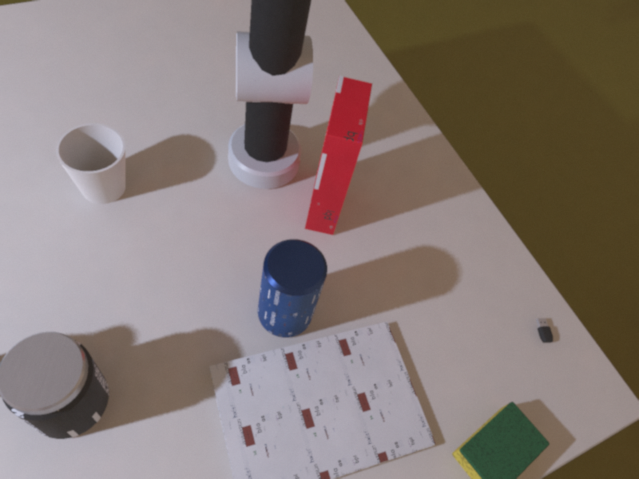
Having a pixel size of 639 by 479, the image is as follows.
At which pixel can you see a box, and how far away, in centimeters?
(339, 153), 58.0 centimeters

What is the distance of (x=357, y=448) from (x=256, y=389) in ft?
0.41

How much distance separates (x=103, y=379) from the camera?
0.55 m

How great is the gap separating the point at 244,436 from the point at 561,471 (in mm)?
1069

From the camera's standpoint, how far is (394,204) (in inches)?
29.88

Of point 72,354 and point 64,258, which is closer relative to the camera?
point 72,354

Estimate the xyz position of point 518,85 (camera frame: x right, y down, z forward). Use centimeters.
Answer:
(76.0, -59.0, 205.0)

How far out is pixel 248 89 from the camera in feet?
1.95

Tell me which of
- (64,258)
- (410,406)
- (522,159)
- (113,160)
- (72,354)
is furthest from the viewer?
(522,159)

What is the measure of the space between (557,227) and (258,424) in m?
1.43

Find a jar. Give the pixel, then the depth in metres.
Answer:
[53,385], 0.467 metres

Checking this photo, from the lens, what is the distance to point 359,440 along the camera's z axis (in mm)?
574

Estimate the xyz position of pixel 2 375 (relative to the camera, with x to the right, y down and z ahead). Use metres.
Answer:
(-0.274, 0.118, 0.465)

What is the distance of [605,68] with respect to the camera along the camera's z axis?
2.19 meters

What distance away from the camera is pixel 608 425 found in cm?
63.5

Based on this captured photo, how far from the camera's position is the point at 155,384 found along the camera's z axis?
1.912ft

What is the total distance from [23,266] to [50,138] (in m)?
0.20

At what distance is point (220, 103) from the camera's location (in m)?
0.81

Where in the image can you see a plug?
[544, 330]

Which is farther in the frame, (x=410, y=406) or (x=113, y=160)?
(x=113, y=160)

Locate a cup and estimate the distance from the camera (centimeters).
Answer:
(94, 156), 69.0 centimeters
